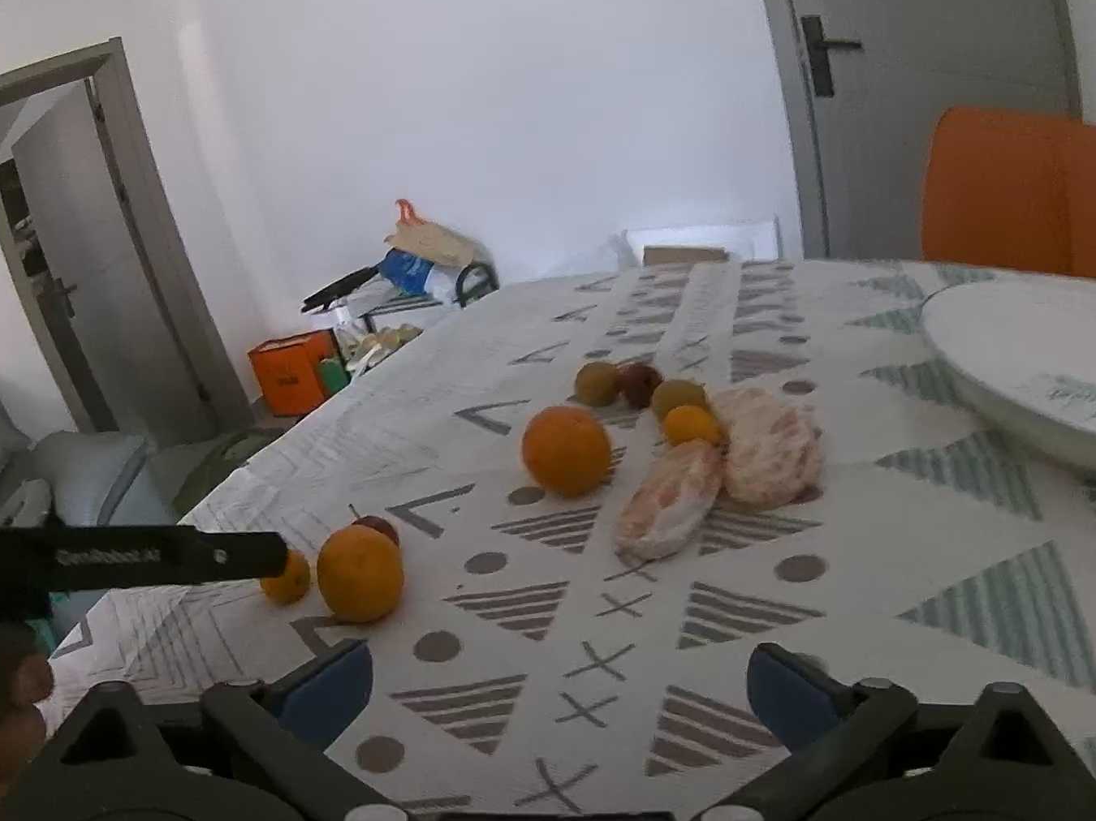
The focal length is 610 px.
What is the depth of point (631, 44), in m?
1.361
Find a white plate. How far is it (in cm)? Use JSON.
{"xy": [1067, 366], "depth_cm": 26.3}
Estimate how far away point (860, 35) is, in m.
1.090
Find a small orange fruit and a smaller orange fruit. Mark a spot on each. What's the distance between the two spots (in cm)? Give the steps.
Small orange fruit: pixel (567, 446), depth ≈ 26.9 cm
Smaller orange fruit: pixel (689, 420), depth ≈ 28.3 cm
Gap in the image plane ≈ 6.0 cm
Depth gap = 28.3 - 26.9 = 1.4 cm
Distance = sqrt(gap in the image plane^2 + depth gap^2) = sqrt(6.0^2 + 1.4^2) = 6.2 cm
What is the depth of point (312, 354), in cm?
233.9
